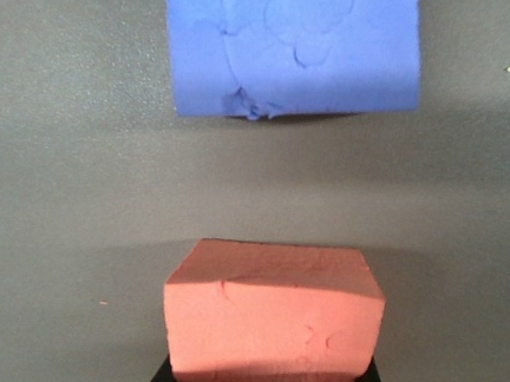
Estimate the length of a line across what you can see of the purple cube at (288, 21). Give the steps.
Real span ≈ 6.3 cm
Opposite edges: (167, 21), (419, 21)
Span in pixels = 419 - 167 = 252 px
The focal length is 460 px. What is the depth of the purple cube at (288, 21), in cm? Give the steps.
Distance from the camera = focal length * real span / span in pixels = 460 * 6.3 / 252 = 11.5 cm
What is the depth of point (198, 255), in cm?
15.5
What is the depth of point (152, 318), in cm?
18.8
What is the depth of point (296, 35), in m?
0.114
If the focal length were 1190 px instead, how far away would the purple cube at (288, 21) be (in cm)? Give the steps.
Distance from the camera = focal length * real span / span in pixels = 1190 * 6.3 / 252 = 29.8 cm
